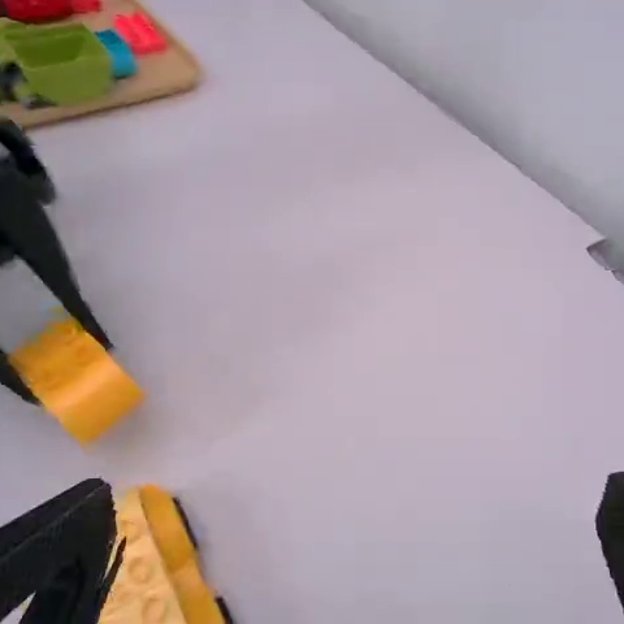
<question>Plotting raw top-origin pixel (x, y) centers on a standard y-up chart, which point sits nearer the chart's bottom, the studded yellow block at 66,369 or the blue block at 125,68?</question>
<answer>The blue block</answer>
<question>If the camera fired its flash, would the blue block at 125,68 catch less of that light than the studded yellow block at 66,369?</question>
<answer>Yes</answer>
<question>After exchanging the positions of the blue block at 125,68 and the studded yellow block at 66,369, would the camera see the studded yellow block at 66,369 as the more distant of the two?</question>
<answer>Yes</answer>
